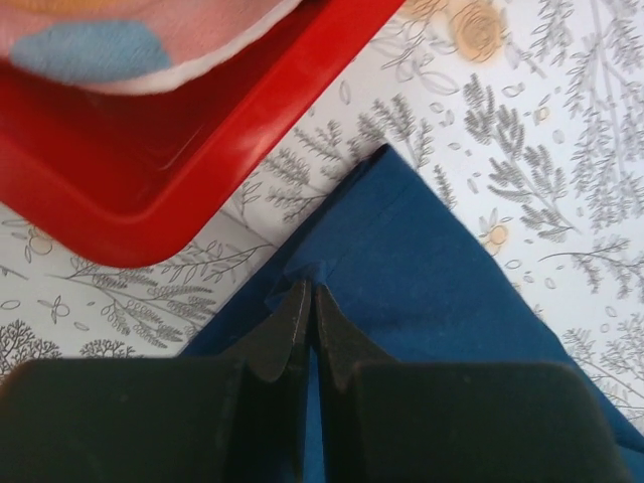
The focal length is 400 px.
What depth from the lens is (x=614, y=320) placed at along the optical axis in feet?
0.826

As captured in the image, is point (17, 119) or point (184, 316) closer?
point (17, 119)

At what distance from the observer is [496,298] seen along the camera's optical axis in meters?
0.224

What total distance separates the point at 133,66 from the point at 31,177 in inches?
1.97

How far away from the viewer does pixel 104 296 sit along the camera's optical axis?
177mm

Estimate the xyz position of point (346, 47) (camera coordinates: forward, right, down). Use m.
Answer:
(0.102, 0.008, -0.051)

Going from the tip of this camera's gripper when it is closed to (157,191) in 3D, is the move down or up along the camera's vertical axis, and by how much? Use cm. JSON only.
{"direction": "up", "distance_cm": 3.2}

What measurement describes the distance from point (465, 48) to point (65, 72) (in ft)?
0.556

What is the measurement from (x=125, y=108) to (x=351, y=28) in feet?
0.339

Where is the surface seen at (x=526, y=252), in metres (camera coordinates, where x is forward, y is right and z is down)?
(0.224, 0.121, 0.004)

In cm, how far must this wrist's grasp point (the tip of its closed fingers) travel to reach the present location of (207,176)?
6.5

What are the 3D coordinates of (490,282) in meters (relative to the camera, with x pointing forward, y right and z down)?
(0.221, 0.099, 0.021)

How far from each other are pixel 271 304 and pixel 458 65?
0.146m

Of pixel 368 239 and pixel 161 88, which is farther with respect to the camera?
pixel 368 239

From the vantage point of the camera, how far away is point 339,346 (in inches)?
3.37

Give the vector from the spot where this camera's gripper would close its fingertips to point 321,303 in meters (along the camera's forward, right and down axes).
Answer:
(-0.031, 0.004, -0.001)

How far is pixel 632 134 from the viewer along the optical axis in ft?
0.727

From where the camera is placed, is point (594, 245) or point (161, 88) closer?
point (161, 88)

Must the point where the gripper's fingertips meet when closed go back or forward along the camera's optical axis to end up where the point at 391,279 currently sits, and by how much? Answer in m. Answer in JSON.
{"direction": "forward", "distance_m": 0.058}

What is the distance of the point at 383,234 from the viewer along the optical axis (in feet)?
0.659

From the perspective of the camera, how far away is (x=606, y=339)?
0.254 metres

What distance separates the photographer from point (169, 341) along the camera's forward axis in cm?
18.9

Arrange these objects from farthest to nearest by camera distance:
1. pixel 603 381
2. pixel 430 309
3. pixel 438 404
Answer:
1. pixel 603 381
2. pixel 430 309
3. pixel 438 404

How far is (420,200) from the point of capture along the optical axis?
20.0 cm

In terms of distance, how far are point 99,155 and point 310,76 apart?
0.078 m

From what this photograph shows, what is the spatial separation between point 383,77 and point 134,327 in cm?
16.5

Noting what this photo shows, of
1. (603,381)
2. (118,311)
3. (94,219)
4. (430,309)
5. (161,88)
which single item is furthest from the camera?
(603,381)
